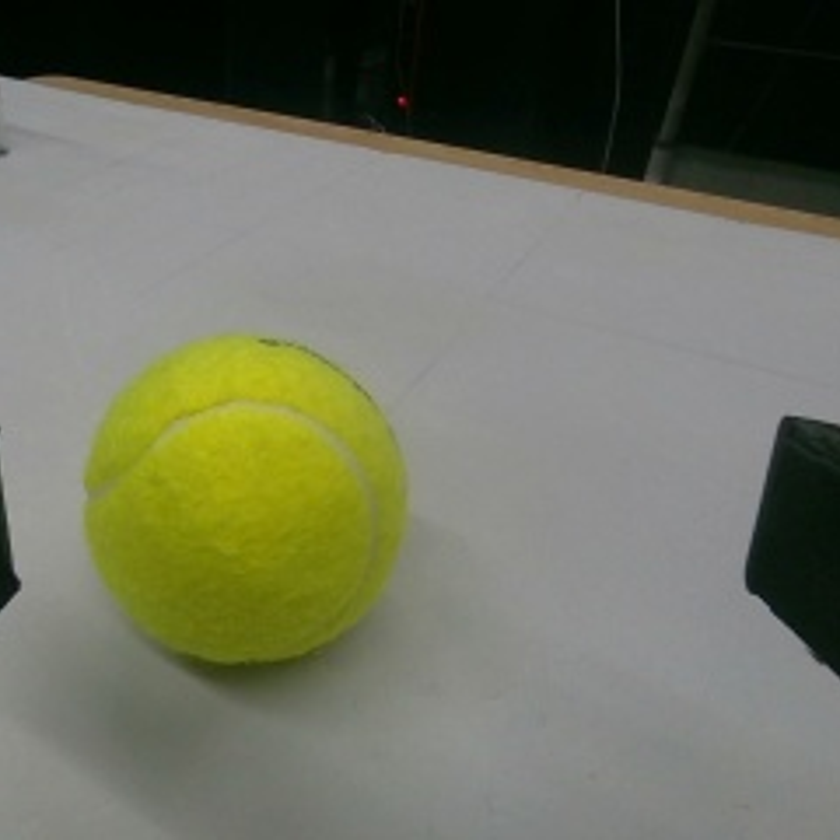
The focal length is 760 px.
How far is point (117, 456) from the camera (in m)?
0.137
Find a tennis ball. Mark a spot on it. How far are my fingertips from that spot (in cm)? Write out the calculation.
Where the fingertips would meet: pixel (373, 464), depth ≈ 11.2 cm
Tennis ball: pixel (246, 481), depth ≈ 12.7 cm
Forward = object depth − fingertip depth = 12.7 − 11.2 = 1.5 cm
Right of the fingertips ≈ -2.0 cm
Down from the fingertips ≈ 0.4 cm
Distance = √(forward² + right² + down²) = √(1.5² + (-2.0)² + 0.4²) = 2.5 cm
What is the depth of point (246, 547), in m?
0.127
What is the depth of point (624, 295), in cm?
30.9
